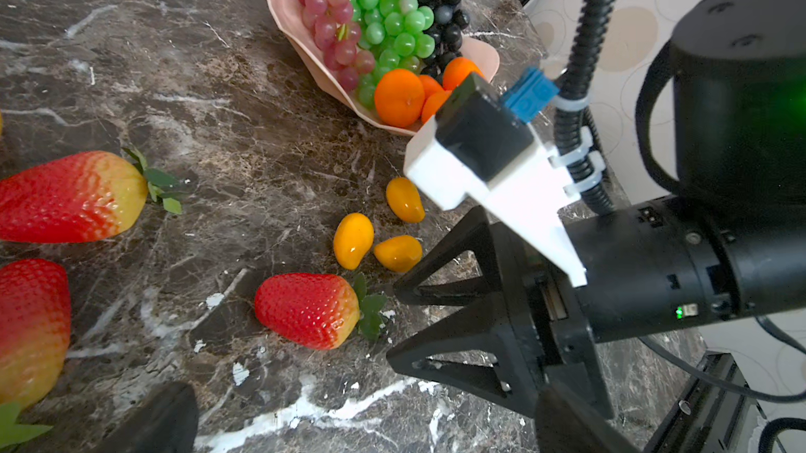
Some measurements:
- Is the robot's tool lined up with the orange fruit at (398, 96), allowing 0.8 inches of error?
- no
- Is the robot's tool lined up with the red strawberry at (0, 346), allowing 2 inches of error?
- no
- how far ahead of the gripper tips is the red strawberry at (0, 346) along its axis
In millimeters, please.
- about 31 millimeters
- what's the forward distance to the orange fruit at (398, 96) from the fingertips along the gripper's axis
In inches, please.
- about 8.8 inches
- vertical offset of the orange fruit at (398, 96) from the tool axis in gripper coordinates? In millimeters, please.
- up: 34 millimeters
